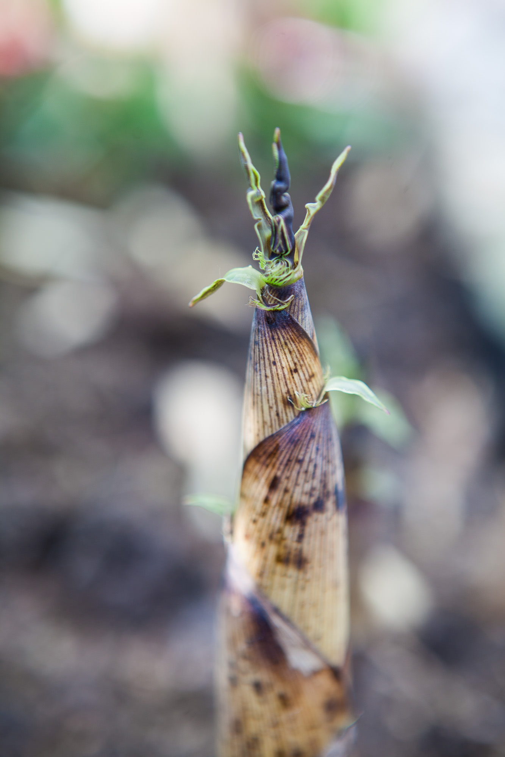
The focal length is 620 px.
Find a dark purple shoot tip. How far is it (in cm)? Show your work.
Pixel: (280, 203)
Edges: (277, 128), (283, 255)
Size in pixels = √((283 − 277)² + (255 − 128)²) = 127 px
Actual size ≈ 2.8 cm
Depth = focal length × actual size ÷ size in pixels = 620 × 2.8 ÷ 127 = 13.7 cm
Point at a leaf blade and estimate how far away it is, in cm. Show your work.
Pixel: (233, 278)
Edges: (189, 301), (261, 273)
Size in pixels = √((261 − 189)² + (301 − 273)²) = 77 px
Actual size ≈ 1.7 cm
Depth = focal length × actual size ÷ size in pixels = 620 × 1.7 ÷ 77 = 13.7 cm
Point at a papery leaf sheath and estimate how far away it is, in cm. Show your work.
Pixel: (299, 527)
Edges: (288, 423), (333, 664)
Size in pixels = √((333 − 288)² + (664 − 423)²) = 245 px
Actual size ≈ 6.7 cm
Depth = focal length × actual size ÷ size in pixels = 620 × 6.7 ÷ 245 = 17.0 cm
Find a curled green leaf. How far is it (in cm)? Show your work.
Pixel: (317, 206)
Edges: (294, 262), (347, 147)
Size in pixels = √((347 − 294)² + (262 − 147)²) = 127 px
Actual size ≈ 2.8 cm
Depth = focal length × actual size ÷ size in pixels = 620 × 2.8 ÷ 127 = 13.7 cm
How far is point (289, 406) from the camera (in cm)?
16.0
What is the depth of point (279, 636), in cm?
18.2
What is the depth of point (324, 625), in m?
0.186
